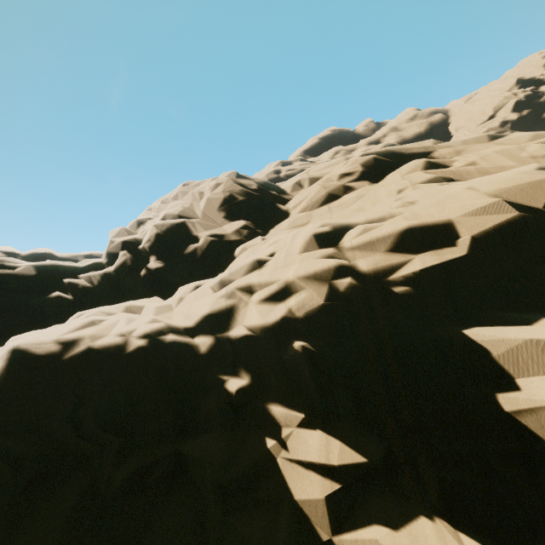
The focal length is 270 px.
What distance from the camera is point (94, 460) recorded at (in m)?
5.91

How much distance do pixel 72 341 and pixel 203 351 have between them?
9.83ft

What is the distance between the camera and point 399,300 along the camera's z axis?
5160 millimetres

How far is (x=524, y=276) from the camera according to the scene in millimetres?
4652

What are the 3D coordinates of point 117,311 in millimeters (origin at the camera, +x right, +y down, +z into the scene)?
(-5048, 1259, 8852)

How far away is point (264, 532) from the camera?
423cm

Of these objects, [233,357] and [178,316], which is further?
[178,316]

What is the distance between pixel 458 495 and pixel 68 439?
7.09 meters

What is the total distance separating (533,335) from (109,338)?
26.2 ft

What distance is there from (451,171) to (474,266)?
6869 millimetres

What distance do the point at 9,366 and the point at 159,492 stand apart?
401 centimetres

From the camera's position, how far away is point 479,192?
5594 millimetres

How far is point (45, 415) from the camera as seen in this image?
17.7ft

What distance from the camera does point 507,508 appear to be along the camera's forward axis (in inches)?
143

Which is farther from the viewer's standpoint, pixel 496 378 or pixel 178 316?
pixel 178 316

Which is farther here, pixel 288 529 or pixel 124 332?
pixel 124 332

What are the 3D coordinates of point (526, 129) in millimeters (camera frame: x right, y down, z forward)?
(46845, -26443, 50219)

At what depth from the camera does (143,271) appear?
11.9m

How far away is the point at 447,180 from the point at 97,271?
15.5 meters

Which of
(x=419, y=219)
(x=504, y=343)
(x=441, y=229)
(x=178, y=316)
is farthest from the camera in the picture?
(x=178, y=316)

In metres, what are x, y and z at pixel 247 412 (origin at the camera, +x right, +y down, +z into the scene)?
(-0.54, 3.02, 5.88)

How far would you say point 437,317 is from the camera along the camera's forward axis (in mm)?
5035

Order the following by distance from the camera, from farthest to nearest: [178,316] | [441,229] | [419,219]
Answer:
1. [178,316]
2. [419,219]
3. [441,229]
